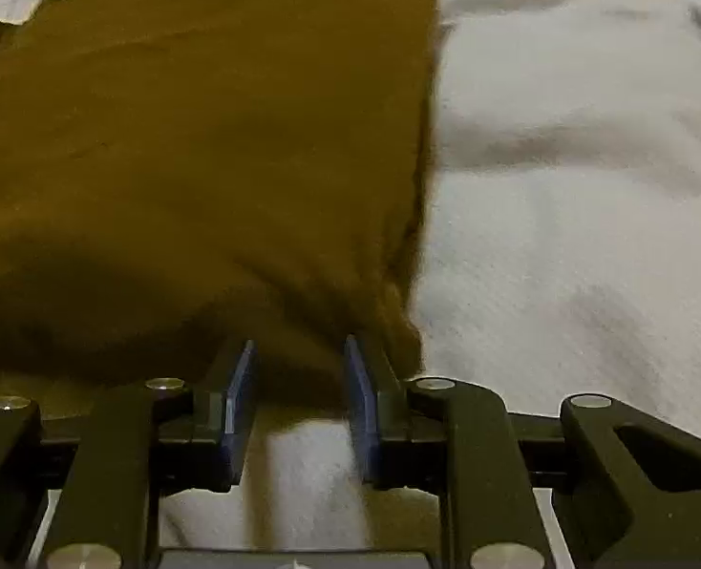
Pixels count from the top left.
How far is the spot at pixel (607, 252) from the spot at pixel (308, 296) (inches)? 3 inches
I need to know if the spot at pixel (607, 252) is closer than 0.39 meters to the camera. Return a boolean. true
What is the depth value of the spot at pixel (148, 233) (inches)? 6 inches
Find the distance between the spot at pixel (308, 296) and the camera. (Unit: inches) 6 inches
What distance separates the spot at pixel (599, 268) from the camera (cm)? 18 centimeters
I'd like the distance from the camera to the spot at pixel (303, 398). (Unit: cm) 16 centimeters
